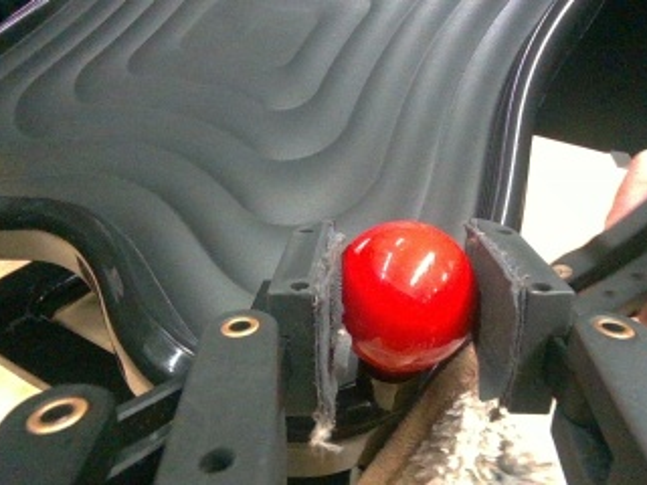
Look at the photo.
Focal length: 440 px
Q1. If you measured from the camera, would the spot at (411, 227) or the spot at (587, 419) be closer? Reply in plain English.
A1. The spot at (587, 419) is closer.

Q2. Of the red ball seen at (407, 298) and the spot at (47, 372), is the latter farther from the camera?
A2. Yes.

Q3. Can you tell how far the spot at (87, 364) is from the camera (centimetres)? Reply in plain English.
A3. Around 24.6 cm.

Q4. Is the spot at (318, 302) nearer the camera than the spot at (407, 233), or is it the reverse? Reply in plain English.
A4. Closer: the spot at (318, 302)

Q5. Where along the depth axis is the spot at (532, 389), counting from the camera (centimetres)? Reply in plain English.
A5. It's roughly 7.7 cm from the lens.

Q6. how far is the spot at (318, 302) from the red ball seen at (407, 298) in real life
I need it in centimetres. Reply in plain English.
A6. roughly 2.3 cm

